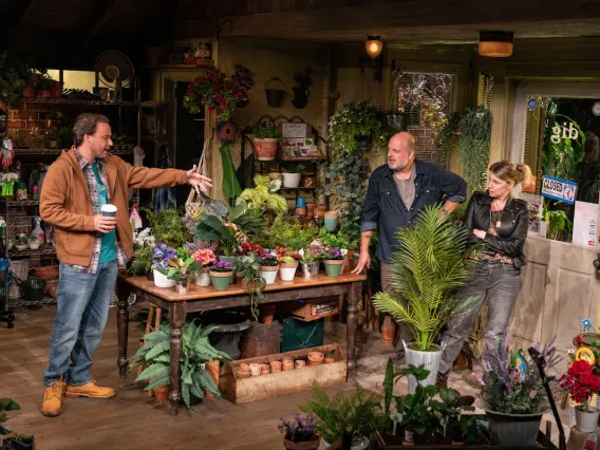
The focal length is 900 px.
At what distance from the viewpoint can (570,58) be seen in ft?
22.5

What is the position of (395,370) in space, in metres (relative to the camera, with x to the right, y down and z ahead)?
(0.74, 1.13, 7.04)

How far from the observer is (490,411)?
13.5ft

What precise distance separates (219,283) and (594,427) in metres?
2.52

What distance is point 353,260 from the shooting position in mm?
7264

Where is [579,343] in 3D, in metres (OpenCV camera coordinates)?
(1.94, 0.83, 6.31)

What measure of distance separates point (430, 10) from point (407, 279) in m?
1.88

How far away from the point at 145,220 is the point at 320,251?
12.6 ft

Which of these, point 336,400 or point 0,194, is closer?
point 336,400

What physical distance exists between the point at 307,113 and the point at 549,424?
545 centimetres

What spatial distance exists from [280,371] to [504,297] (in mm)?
1679

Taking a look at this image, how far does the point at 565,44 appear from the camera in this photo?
6887 mm

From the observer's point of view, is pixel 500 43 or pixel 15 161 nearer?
pixel 500 43

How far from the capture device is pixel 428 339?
20.8 feet

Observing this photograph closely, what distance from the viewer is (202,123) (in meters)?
10.0

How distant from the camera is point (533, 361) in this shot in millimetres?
4386

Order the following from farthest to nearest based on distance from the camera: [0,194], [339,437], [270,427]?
1. [0,194]
2. [270,427]
3. [339,437]

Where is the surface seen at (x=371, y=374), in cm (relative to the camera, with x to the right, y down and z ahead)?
(55, 116, 702)

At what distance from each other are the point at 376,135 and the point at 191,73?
7.36 ft

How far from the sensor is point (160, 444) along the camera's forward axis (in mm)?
5550

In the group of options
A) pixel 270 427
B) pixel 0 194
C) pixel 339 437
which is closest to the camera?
pixel 339 437

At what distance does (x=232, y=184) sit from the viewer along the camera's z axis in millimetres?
8715

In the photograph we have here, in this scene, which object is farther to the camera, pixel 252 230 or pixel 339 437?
pixel 252 230
